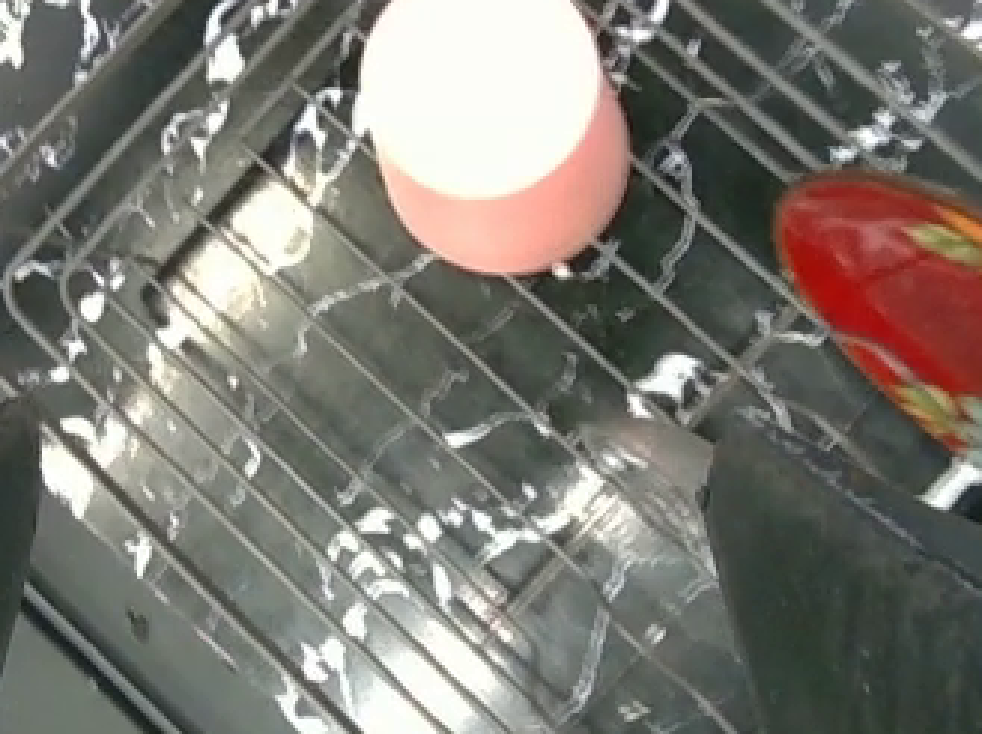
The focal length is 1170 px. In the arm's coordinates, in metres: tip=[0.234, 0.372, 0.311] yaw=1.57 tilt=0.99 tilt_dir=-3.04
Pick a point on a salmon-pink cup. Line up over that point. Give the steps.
Salmon-pink cup: at (488, 99)
Spot straight below the gripper: (494, 424)
Offset right in the image: about 0.010 m
Offset up in the image: about 0.081 m
Image right, in the arm's axes = (cos(yaw), sin(yaw)) = (cos(1.57), sin(1.57)) = (0.001, 1.000)
Image up, in the arm's axes = (-sin(yaw), cos(yaw)) = (-1.000, 0.001)
Move = offset right * image right + offset up * image up = 0.010 * (0.001, 1.000) + 0.081 * (-1.000, 0.001) = (-0.081, 0.010) m
Goal = tip + move = (0.234, 0.372) + (-0.081, 0.010) = (0.153, 0.382) m
Distance to move = sqrt((-0.081)^2 + 0.010^2) = 0.082 m
Lined up before the move (within 0.02 m)? 0.082 >= 0.02, so no
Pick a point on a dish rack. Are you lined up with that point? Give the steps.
Dish rack: at (335, 437)
Spot straight below the gripper: (494, 424)
Offset right in the image: about -0.060 m
Offset up in the image: about -0.004 m
Image right, in the arm's axes = (cos(yaw), sin(yaw)) = (cos(1.57), sin(1.57)) = (0.001, 1.000)
Image up, in the arm's axes = (-sin(yaw), cos(yaw)) = (-1.000, 0.001)
Move = offset right * image right + offset up * image up = -0.060 * (0.001, 1.000) + (-0.004) * (-1.000, 0.001) = (0.004, -0.060) m
Goal = tip + move = (0.234, 0.372) + (0.004, -0.060) = (0.238, 0.312) m
Distance to move = sqrt(0.004^2 + (-0.060)^2) = 0.060 m
Lined up (within 0.02 m)? 0.060 >= 0.02, so no
